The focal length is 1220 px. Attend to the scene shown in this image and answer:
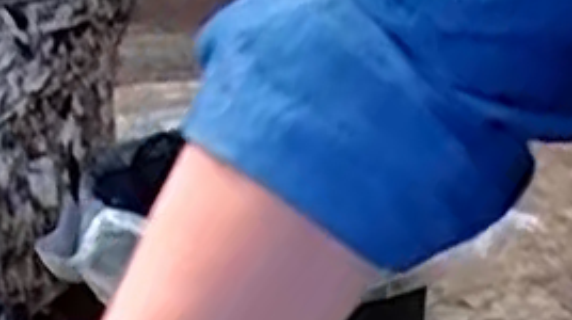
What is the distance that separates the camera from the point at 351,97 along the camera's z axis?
0.383 metres

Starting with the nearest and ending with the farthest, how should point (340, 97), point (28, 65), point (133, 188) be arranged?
1. point (340, 97)
2. point (28, 65)
3. point (133, 188)

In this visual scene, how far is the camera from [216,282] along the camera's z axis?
15.45 inches

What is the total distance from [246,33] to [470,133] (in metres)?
0.080

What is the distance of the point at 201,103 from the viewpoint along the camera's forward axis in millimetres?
408

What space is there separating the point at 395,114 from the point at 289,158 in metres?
0.036

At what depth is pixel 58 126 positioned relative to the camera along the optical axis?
0.916m

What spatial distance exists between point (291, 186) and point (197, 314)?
5.1 centimetres

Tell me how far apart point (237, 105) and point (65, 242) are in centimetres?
52.4

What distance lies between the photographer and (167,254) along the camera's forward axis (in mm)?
397

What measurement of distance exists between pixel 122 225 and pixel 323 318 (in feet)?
1.551

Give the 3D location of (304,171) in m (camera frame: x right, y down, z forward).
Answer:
(0.006, 0.004, 0.386)

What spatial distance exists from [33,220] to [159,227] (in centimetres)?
54.1

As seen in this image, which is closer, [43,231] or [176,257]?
[176,257]

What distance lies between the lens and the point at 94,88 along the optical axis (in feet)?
3.120

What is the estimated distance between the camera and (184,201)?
402mm

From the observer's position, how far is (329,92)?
0.385m

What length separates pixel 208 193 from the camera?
0.399 m

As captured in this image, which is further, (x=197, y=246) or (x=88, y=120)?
(x=88, y=120)

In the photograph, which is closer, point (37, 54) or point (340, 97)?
point (340, 97)

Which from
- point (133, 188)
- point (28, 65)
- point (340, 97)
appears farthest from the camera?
point (133, 188)

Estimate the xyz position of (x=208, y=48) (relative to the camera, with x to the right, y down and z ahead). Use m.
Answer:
(-0.027, -0.038, 0.419)

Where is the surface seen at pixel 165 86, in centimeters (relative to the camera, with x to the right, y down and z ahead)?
(-15.6, -9.5, 157.7)
